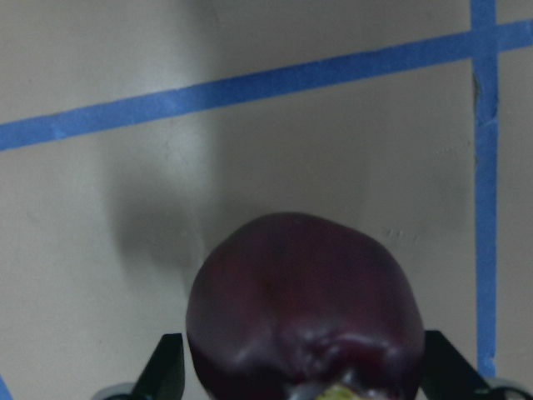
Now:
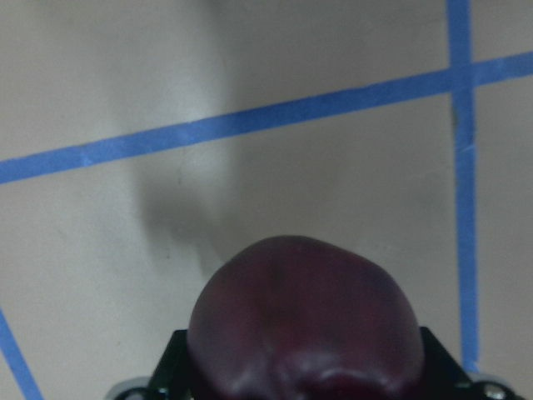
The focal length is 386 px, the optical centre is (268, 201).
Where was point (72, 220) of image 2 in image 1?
[43, 202]
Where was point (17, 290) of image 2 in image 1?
out of view
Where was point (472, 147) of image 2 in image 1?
[495, 121]
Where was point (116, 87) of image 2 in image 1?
[92, 47]
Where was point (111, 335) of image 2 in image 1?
[90, 332]
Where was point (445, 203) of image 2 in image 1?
[463, 184]
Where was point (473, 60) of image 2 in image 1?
[497, 22]
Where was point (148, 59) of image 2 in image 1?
[129, 14]
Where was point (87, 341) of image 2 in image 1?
[63, 339]
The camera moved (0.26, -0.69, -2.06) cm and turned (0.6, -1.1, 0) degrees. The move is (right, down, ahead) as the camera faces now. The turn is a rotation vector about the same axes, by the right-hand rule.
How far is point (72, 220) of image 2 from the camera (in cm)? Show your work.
Same point in image 1: (43, 202)
Lens distortion: small
With the camera's turn undone = (43, 202) rotated by (-0.6, 1.1, 0) degrees = (53, 206)
Parallax in x = 53 − 72 = -19 px
Pixels from centre = 53 − 268 = -215 px
Depth = (focal length × move right − pixels from centre × move ahead) / parallax = (386 × 0.26 − (-215) × (-2.06)) / (-19) = (100.36 − 442.9) / (-19) = -342.54 / (-19) = 18.0 cm
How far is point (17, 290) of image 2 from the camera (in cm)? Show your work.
Same point in image 1: out of view, so can't triangulate
Depth ≈ 19.1 cm
